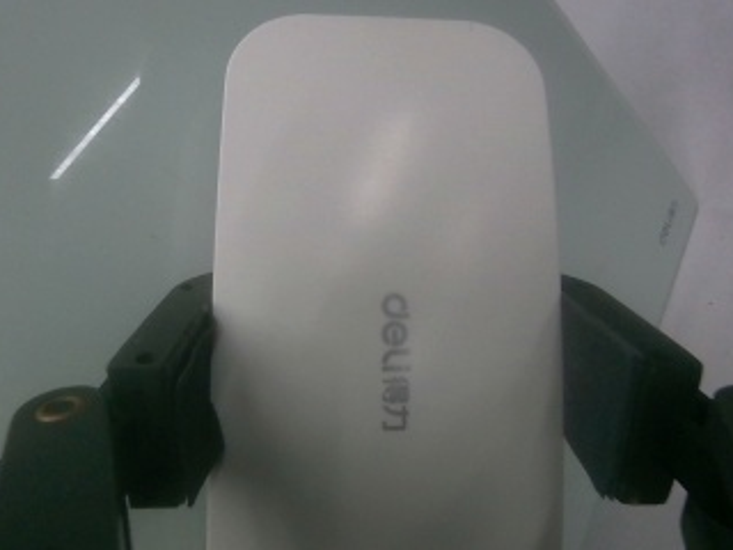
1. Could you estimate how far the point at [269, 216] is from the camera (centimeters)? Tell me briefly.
The point at [269, 216] is at a depth of 8.6 cm.
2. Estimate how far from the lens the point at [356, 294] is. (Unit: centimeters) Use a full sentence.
Measured from the camera, the point at [356, 294] is 8.5 cm away.
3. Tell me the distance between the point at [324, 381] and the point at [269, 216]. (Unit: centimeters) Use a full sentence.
The vector from the point at [324, 381] to the point at [269, 216] has a length of 3.0 cm.
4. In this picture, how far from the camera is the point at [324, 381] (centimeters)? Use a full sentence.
Seen from the camera, the point at [324, 381] lies at a depth of 8.3 cm.
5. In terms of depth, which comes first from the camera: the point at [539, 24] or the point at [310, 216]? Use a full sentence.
Of the point at [539, 24] and the point at [310, 216], the lower depth value goes to the point at [310, 216].
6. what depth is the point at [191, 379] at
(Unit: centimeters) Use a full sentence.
In this image, the depth of the point at [191, 379] is roughly 7.2 cm.
